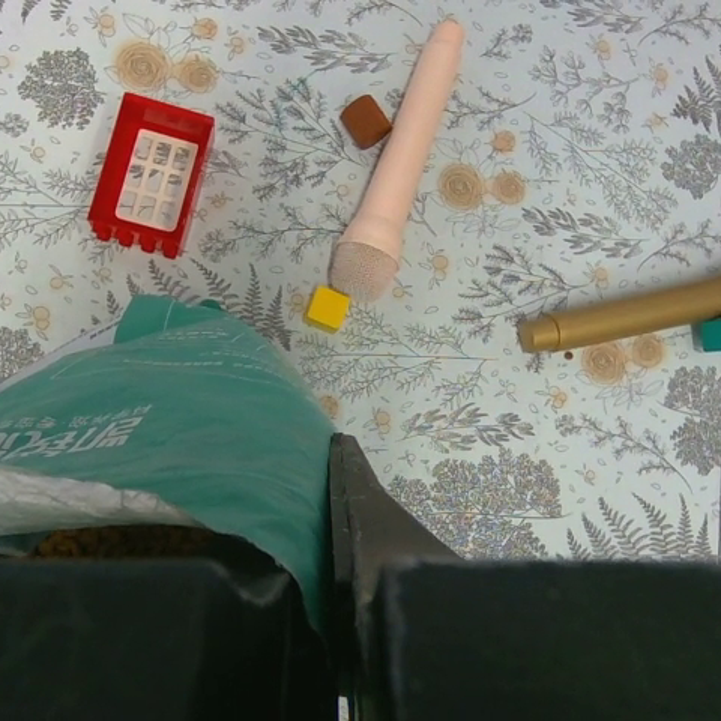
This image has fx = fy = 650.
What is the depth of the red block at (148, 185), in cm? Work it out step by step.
True size ≈ 10.2 cm
Endpoints: (131, 245), (172, 105)
Size in the image = √((172 − 131)² + (245 − 105)²) = 146 px
Depth = focal length × true size ÷ size in the image = 650 × 10.2 ÷ 146 = 45.4 cm
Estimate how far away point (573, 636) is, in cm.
3.1
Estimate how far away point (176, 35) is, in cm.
49.3
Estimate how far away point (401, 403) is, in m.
0.494
